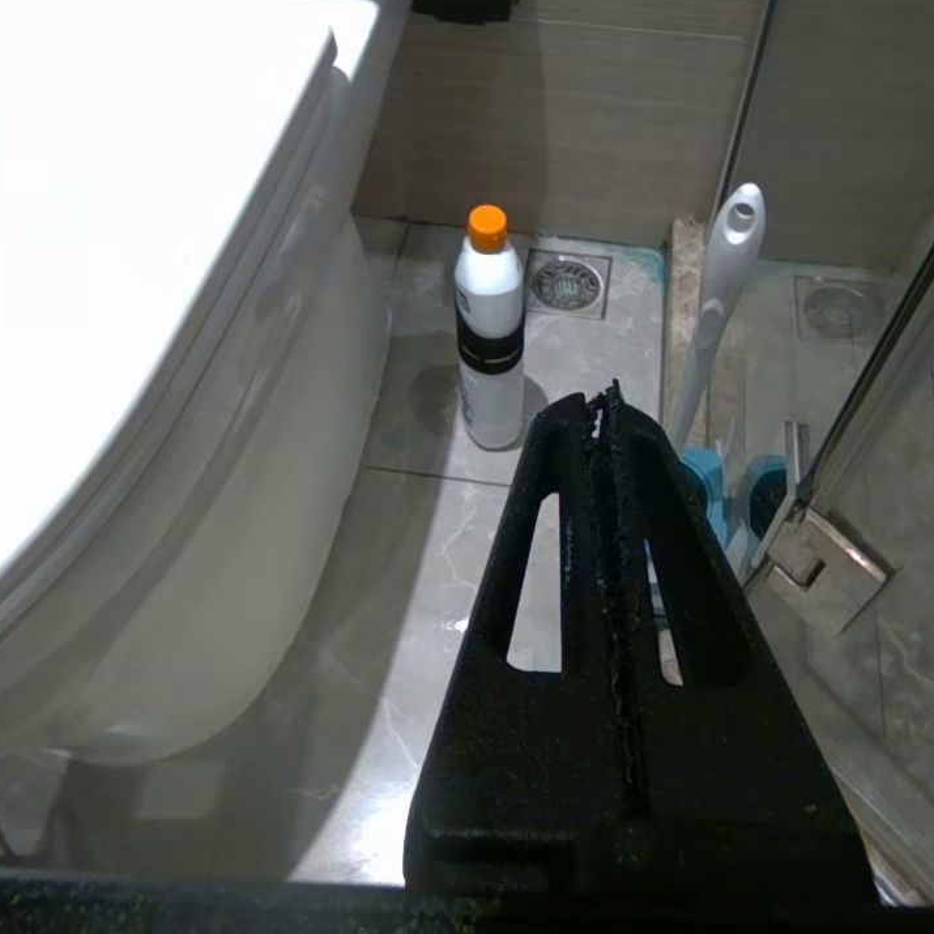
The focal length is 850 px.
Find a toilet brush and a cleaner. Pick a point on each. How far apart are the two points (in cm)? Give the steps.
Toilet brush: at (716, 308), depth ~ 47.6 cm
Cleaner: at (490, 333), depth ~ 74.8 cm
Gap in the image plane ~ 13.6 cm
Depth gap = 74.8 - 47.6 = 27.2 cm
Total distance = sqrt(gap in the image plane**2 + depth gap**2) = sqrt(13.6**2 + 27.2**2) = 30.4 cm
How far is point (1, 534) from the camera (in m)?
0.339
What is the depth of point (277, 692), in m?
0.761
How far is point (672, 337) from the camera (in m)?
0.926
